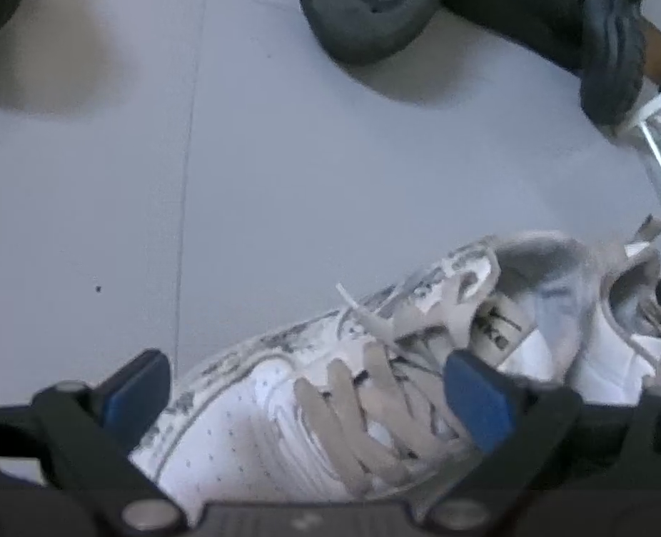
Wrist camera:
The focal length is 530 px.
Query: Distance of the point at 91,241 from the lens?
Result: 25.9 cm
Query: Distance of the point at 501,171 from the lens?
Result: 44.6 cm
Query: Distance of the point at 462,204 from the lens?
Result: 40.4 cm
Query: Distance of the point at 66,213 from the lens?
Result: 25.7 cm
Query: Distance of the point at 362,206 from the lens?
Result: 35.4 cm
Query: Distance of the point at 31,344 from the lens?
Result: 22.6 cm
